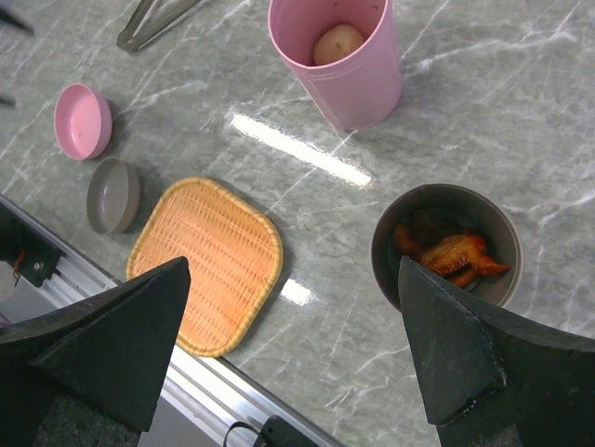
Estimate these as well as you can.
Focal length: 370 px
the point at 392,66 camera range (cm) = 35.6
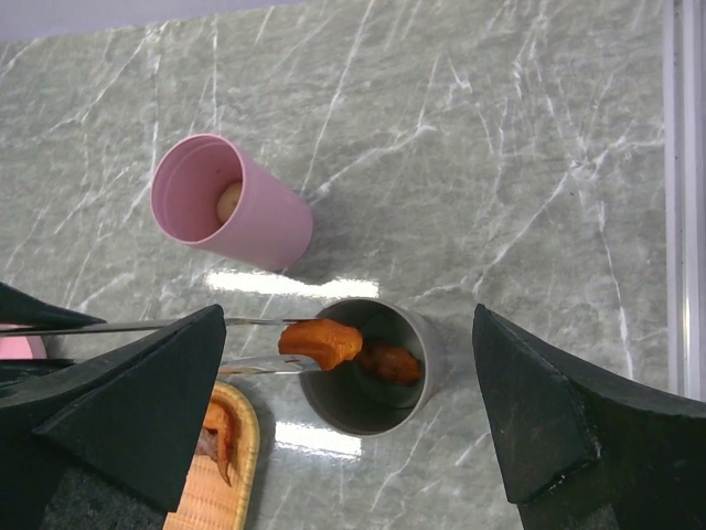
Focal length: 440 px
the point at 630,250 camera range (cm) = 43.2
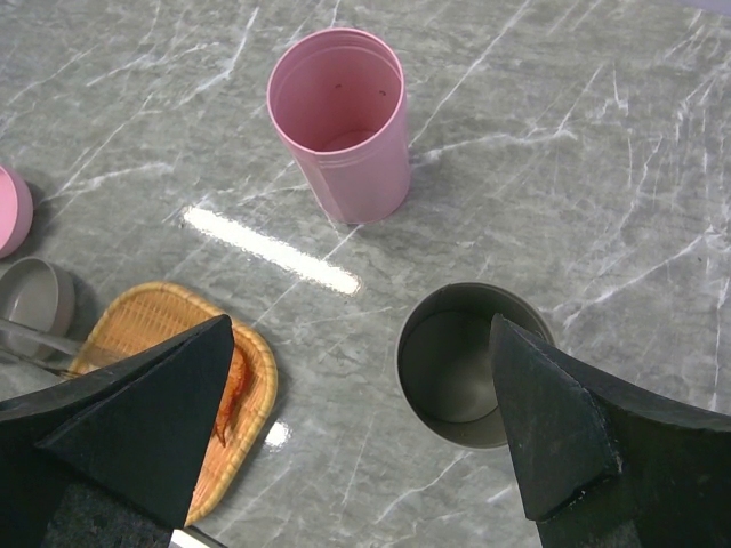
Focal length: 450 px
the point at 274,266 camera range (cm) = 46.8
